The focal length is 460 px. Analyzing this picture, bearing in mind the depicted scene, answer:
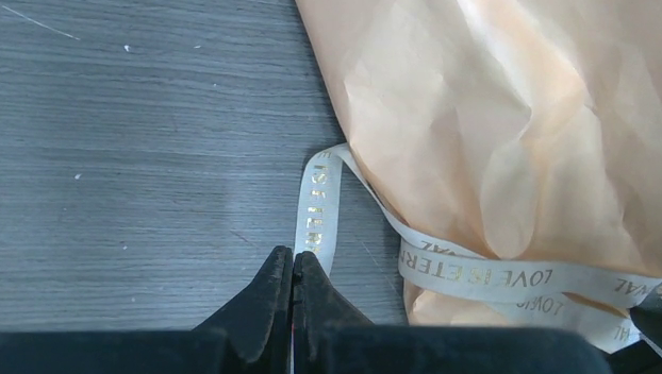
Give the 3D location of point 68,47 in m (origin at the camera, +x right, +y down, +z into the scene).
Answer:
(-0.134, -0.072, 0.227)

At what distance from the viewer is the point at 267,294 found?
0.325ft

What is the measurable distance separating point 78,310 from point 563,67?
28.2 centimetres

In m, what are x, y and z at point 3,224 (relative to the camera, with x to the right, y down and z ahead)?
(-0.168, 0.019, 0.223)

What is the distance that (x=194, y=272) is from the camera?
25.8cm

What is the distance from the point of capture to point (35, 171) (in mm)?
226

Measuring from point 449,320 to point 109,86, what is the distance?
23.6cm

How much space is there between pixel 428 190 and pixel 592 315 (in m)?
0.131

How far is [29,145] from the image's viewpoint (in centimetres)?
22.4

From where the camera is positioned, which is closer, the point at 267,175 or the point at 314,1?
the point at 314,1

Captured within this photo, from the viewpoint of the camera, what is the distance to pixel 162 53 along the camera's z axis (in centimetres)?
24.3

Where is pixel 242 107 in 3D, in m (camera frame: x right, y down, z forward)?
(-0.051, -0.045, 0.260)

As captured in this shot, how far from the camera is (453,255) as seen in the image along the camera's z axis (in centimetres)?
25.9

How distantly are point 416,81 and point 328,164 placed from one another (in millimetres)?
72

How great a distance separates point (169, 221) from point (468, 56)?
17.7 cm

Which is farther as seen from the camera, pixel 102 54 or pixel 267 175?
pixel 267 175

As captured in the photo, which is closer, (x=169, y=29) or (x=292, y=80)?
(x=169, y=29)

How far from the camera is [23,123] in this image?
0.222m

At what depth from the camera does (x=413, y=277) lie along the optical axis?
273 mm

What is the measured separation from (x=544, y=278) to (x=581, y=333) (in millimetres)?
52

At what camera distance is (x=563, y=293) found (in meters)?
0.276
